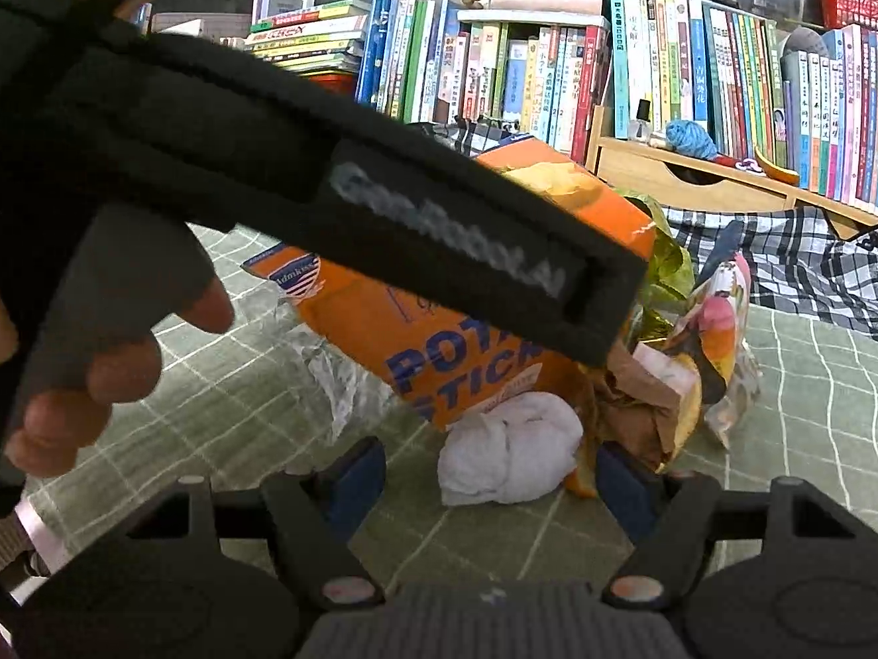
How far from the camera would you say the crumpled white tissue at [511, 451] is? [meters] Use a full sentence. The crumpled white tissue at [511, 451] lies at roughly 0.151 m from the camera.
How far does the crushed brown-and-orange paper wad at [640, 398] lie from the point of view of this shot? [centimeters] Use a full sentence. The crushed brown-and-orange paper wad at [640, 398] appears at a camera distance of 15.8 cm.
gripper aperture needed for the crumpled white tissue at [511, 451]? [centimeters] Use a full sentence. The crumpled white tissue at [511, 451] has a width of 4.6 cm.
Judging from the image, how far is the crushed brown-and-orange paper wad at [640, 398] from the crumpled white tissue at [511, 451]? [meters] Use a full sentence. The real-world distance between the crushed brown-and-orange paper wad at [640, 398] and the crumpled white tissue at [511, 451] is approximately 0.046 m.
